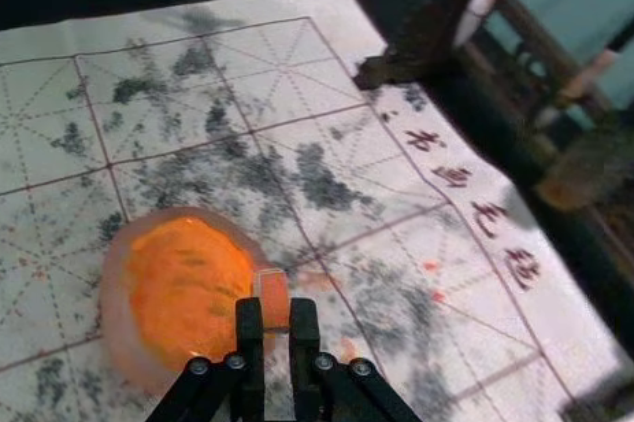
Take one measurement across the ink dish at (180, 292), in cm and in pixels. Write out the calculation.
Actual size ≈ 9.3 cm
Opposite edges: (101, 331), (261, 249)
Size in the image = sqrt((261 - 101)^2 + (331 - 249)^2) = 180 px
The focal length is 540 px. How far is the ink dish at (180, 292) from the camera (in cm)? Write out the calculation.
Distance = focal length * actual size / size in the image = 540 * 9.3 / 180 = 27.9 cm
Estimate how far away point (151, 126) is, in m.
0.362
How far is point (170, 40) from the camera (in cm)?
41.4
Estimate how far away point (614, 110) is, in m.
0.262
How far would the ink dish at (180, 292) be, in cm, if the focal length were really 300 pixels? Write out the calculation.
Distance = focal length * actual size / size in the image = 300 * 9.3 / 180 = 15.5 cm
